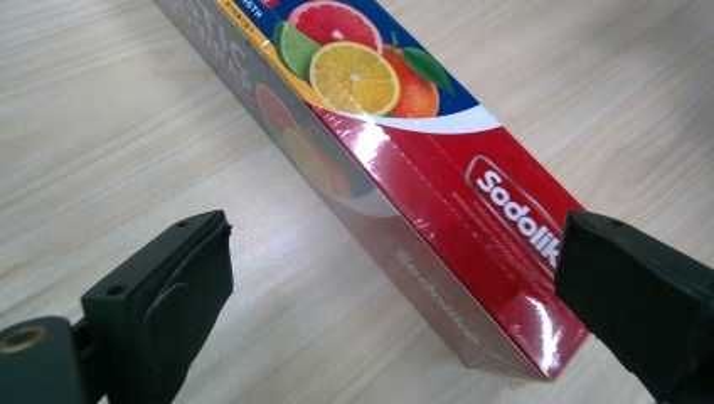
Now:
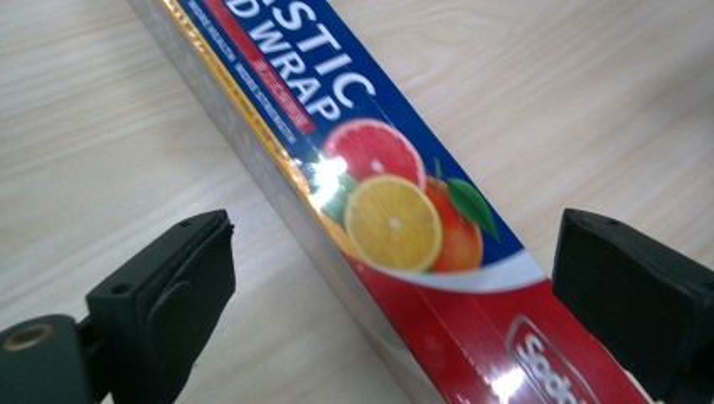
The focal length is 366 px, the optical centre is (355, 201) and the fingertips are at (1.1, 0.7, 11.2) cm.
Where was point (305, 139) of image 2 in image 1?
[270, 12]
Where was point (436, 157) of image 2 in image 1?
[394, 32]
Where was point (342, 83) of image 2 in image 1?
out of view
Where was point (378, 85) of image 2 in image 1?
out of view
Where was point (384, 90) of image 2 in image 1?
out of view
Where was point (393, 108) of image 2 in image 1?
out of view
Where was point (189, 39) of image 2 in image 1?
out of view
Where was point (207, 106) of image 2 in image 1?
[188, 30]
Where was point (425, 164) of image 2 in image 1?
[382, 35]
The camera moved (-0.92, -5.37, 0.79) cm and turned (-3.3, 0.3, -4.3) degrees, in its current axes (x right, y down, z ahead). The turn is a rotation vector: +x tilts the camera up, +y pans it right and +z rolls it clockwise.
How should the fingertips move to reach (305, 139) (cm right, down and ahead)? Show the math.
Same point in image 1: (270, 12)
Lens distortion: small
Corrected for the turn = (270, 12) rotated by (3.3, -0.3, 4.3) degrees = (281, -22)
Disparity in y = -22 - 139 = -161 px
Pixels from centre = -22 - 201 = -223 px
Depth = (focal length * move down - pixels from centre * move ahead) / disparity = (366 * (-5.37) - (-223) * 0.79) / (-161) = (-1965.42 - (-176.17)) / (-161) = -1789.25 / (-161) = 11.1 cm
Right of the camera = (x - centre x) * depth / focal length = (305 - 355) * 11.1 / 366 = -1.5 cm
Down from the camera = (y - centre y) * depth / focal length = (139 - 201) * 11.1 / 366 = -1.9 cm
Offset = (right, down, depth) - fingertips = (-1.5, -1.9, 11.1) - (1.1, 0.7, 11.2) = (-2.6, -2.6, -0.1) cm
Would the fingertips close on that exact spot? no
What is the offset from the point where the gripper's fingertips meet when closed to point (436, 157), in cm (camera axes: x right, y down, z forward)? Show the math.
Same point in image 1: (394, 32)
Lens distortion: small
Corrected for the turn = (394, 32) rotated by (3.3, -0.3, 4.3) degrees = (407, 9)
Disparity in y = 9 - 157 = -148 px
Pixels from centre = 9 - 201 = -192 px
Depth = (focal length * move down - pixels from centre * move ahead) / disparity = (366 * (-5.37) - (-192) * 0.79) / (-148) = (-1965.42 - (-151.68)) / (-148) = -1813.74 / (-148) = 12.3 cm
Right of the camera = (x - centre x) * depth / focal length = (436 - 355) * 12.3 / 366 = 2.7 cm
Down from the camera = (y - centre y) * depth / focal length = (157 - 201) * 12.3 / 366 = -1.5 cm
Offset = (right, down, depth) - fingertips = (2.7, -1.5, 12.3) - (1.1, 0.7, 11.2) = (1.6, -2.2, 1.1) cm
Would the fingertips close on that exact spot? no
